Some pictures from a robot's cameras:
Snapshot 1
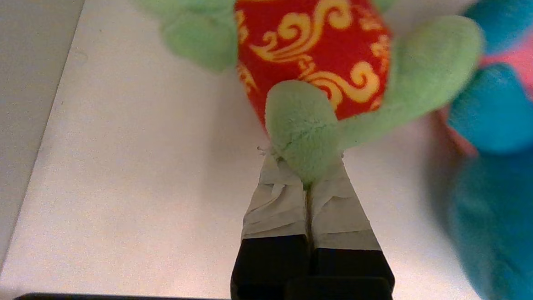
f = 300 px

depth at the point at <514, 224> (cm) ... 15
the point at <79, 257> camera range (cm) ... 19
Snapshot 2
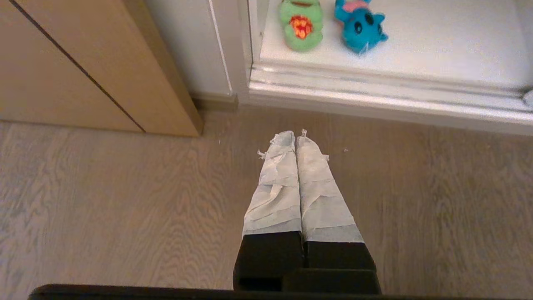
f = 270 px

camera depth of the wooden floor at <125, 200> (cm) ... 69
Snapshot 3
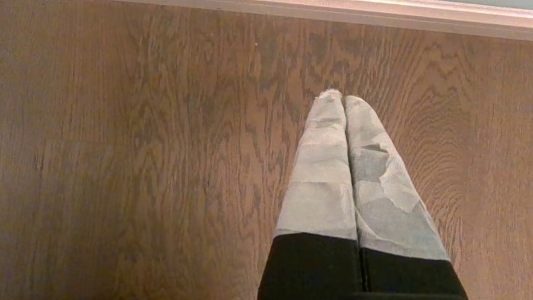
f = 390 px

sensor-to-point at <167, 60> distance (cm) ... 59
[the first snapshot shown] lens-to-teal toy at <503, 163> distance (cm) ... 17
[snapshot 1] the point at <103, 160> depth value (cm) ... 20
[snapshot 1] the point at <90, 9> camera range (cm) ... 20
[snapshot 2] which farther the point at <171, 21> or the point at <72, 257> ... point at <72, 257>
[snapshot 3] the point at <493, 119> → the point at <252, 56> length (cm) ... 38
